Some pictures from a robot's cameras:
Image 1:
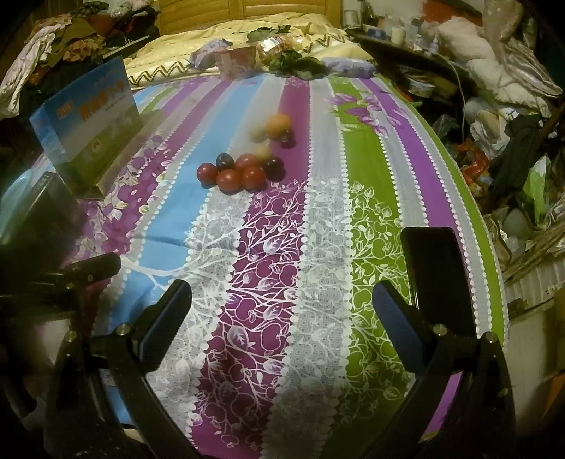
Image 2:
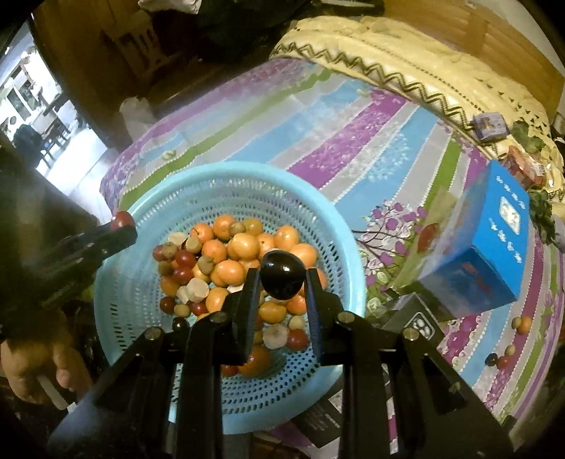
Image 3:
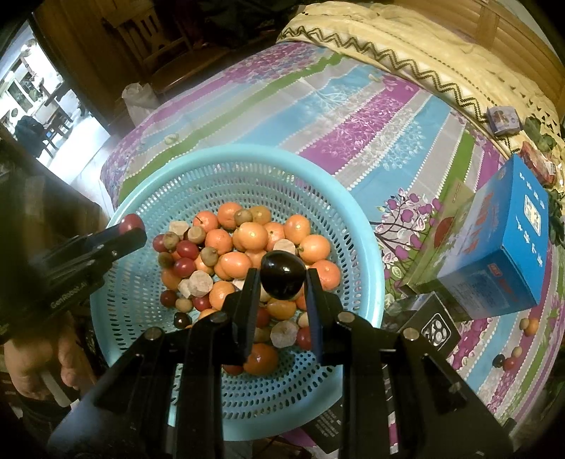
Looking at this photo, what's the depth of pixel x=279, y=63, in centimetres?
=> 54.1 centimeters
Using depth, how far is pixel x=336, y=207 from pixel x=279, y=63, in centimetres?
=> 57.3 centimeters
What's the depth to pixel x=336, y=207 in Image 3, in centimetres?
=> 23.6 centimeters
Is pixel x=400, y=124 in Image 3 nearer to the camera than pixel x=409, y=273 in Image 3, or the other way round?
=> pixel x=409, y=273 in Image 3
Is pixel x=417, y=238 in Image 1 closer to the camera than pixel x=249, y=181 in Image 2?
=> yes
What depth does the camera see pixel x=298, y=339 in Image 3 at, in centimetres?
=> 23.6 centimeters
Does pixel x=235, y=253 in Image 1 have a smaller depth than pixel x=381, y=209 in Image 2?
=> yes
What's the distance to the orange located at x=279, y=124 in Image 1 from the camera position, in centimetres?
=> 29.9 centimeters
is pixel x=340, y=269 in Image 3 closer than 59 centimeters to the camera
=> yes
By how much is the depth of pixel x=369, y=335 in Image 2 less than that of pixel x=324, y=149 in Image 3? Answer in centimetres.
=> 31.5 centimeters
